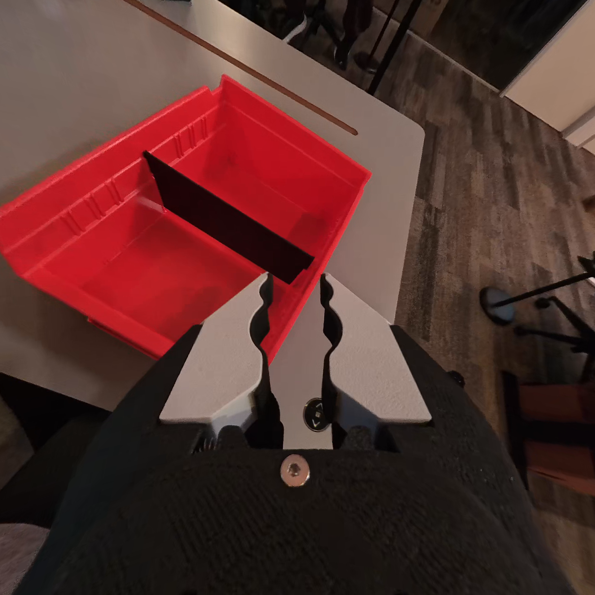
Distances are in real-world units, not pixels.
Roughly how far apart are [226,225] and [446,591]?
0.287 metres

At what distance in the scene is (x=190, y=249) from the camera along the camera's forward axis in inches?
12.01

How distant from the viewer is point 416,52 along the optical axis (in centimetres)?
263.7

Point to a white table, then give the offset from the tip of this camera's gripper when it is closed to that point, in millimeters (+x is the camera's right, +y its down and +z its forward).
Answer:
(80, 64), offset (-315, -325, 209)

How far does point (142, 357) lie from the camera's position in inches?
9.90

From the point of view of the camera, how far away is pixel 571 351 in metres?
1.600

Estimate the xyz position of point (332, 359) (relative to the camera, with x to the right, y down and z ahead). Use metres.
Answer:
(0.011, 0.020, 0.080)

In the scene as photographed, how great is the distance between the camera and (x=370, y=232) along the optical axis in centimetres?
41.8

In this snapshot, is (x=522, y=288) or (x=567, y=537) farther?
(x=522, y=288)

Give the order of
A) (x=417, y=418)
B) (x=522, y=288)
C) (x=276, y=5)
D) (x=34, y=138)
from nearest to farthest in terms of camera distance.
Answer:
(x=417, y=418) → (x=34, y=138) → (x=522, y=288) → (x=276, y=5)

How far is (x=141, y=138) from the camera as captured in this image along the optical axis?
23.5cm

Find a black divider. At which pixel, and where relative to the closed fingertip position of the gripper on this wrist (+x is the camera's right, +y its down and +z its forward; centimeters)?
[225,219], offset (-7.7, -7.0, 11.3)

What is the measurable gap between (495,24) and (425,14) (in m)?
0.772

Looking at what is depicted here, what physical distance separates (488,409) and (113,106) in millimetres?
1715

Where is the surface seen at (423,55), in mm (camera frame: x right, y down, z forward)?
(1342, -2587, 2667)

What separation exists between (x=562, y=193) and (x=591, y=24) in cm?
157.2

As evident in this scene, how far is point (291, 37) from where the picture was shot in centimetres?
192.0

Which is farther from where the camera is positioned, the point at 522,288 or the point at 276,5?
the point at 276,5

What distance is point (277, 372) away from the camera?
28.6 cm

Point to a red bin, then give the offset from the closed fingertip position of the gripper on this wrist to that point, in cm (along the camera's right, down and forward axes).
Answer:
(96, 161), offset (-16.7, -10.0, 5.5)
